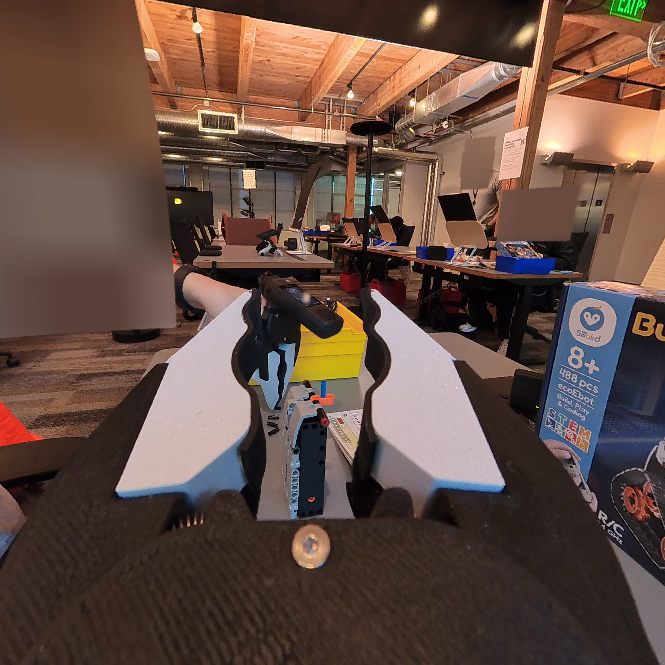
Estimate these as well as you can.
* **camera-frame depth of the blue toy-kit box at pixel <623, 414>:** 30 centimetres.
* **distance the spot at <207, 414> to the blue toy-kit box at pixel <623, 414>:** 36 centimetres.
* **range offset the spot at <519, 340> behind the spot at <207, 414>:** 239 centimetres.
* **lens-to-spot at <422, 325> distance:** 343 centimetres.
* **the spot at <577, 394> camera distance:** 34 centimetres.
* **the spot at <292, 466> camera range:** 31 centimetres.
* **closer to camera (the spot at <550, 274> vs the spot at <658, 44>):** The spot at <550, 274>.
